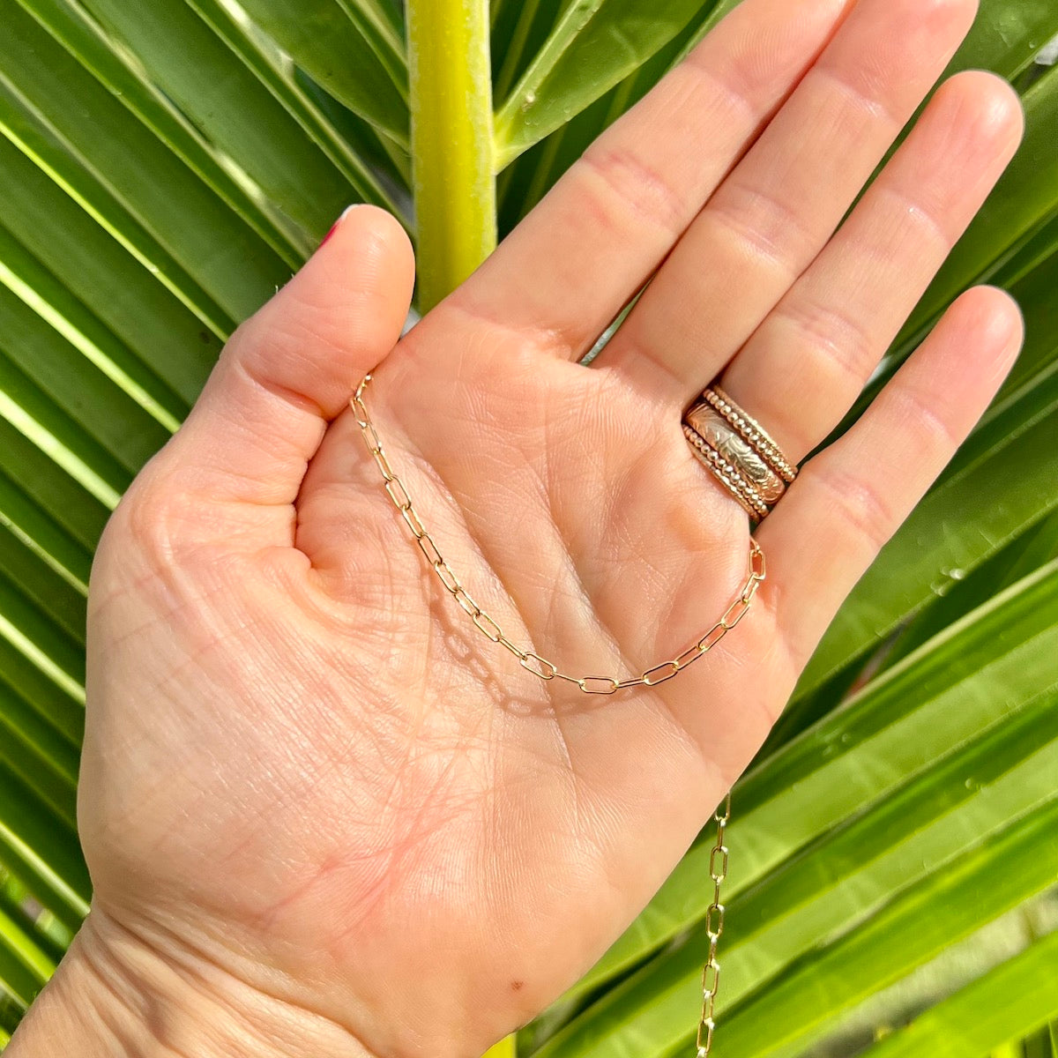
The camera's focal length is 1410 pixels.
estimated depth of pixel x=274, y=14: 20.8 centimeters
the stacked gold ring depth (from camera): 20.7 centimeters
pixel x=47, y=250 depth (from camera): 21.7 centimeters
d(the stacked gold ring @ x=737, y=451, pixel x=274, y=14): 9.4 centimeters
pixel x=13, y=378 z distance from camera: 22.1 centimeters
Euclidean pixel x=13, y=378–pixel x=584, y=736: 10.5 centimeters
